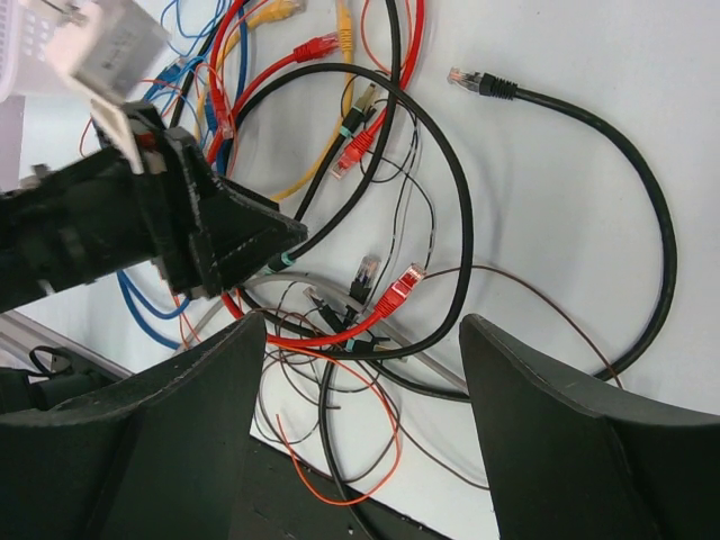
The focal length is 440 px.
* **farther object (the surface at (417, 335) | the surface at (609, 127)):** The surface at (417, 335).
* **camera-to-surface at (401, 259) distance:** 32.0 cm.
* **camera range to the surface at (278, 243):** 29.5 cm.
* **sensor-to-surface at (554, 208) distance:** 26.8 cm.
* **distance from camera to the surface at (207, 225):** 24.9 cm.
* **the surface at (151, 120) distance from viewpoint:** 24.7 cm.
